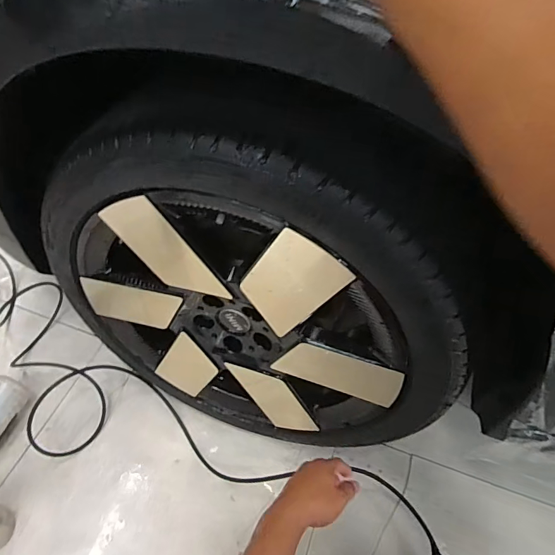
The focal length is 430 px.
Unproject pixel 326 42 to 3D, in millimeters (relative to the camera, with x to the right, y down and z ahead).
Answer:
(34, -169, 324)

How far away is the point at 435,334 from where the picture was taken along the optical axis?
49.0 cm

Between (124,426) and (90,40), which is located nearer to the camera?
(90,40)

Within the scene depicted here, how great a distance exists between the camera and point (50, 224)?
617 mm

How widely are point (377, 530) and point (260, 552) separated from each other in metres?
0.41

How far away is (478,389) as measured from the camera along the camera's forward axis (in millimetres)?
722

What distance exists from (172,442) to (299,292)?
410 mm

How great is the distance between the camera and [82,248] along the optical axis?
2.096 feet

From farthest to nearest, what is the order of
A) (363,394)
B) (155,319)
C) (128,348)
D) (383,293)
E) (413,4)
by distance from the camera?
1. (155,319)
2. (128,348)
3. (363,394)
4. (383,293)
5. (413,4)

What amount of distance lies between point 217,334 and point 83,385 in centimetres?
41.3

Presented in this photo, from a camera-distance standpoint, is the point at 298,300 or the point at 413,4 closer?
the point at 413,4

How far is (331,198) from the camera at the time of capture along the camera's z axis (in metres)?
0.43

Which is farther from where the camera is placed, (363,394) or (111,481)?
(111,481)

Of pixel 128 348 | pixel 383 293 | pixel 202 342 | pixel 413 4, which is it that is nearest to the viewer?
pixel 413 4

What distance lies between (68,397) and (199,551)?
1.385ft

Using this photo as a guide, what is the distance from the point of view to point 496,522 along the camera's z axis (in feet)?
2.63

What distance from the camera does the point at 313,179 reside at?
426 millimetres

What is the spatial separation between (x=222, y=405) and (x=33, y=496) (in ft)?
1.36

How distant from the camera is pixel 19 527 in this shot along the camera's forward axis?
75.5 centimetres

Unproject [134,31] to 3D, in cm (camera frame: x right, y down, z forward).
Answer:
(-11.9, -20.3, 35.6)

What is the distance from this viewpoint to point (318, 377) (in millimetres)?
670

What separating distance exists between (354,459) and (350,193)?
64.4 centimetres

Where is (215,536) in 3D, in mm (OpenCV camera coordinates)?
(-119, 497, 786)
